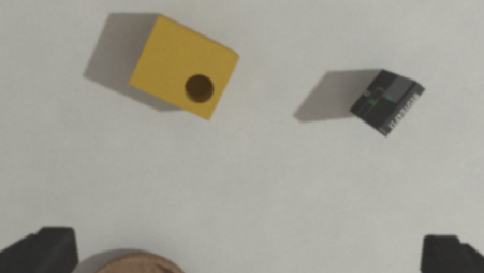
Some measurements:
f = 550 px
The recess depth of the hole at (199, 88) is 30 mm.
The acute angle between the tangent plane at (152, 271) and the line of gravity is 90 degrees.
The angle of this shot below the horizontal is 75 degrees.
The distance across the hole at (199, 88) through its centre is 21 mm.
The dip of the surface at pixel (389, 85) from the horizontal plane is 90 degrees.
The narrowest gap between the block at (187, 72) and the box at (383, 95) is 111 mm.
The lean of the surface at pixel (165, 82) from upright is 90 degrees.
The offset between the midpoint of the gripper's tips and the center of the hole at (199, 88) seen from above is 13 mm.
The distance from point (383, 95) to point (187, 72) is 154 mm.
